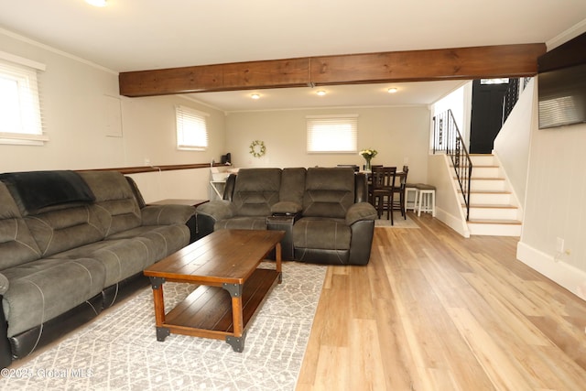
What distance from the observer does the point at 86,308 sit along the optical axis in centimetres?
185

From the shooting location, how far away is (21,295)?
4.84ft

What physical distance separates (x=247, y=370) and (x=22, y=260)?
5.59ft

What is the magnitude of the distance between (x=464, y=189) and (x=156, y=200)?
480cm

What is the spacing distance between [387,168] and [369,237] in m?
2.17

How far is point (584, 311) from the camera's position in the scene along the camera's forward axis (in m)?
2.09

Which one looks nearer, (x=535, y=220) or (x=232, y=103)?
(x=535, y=220)

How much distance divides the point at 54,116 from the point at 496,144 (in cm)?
646

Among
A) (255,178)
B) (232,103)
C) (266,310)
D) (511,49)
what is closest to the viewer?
(266,310)

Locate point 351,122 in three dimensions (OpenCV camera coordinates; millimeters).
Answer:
(1233, -1554, 6199)

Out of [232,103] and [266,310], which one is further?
[232,103]

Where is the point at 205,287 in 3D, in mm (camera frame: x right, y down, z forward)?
(-658, 696, 2199)

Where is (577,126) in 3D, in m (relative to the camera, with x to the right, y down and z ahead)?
(2.37, -0.57, 2.43)

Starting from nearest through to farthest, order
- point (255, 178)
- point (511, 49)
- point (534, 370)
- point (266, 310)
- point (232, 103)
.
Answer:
1. point (534, 370)
2. point (266, 310)
3. point (511, 49)
4. point (255, 178)
5. point (232, 103)

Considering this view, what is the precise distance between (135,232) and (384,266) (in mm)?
2454

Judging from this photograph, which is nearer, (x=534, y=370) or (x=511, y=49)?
(x=534, y=370)

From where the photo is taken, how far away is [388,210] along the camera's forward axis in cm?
516

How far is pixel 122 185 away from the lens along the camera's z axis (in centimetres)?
303

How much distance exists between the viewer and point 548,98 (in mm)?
2646

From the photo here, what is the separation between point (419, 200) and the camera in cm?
553

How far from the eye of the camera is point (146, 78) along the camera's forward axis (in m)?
3.59

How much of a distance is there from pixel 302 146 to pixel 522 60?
4.10m

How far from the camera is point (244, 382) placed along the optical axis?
4.72 ft
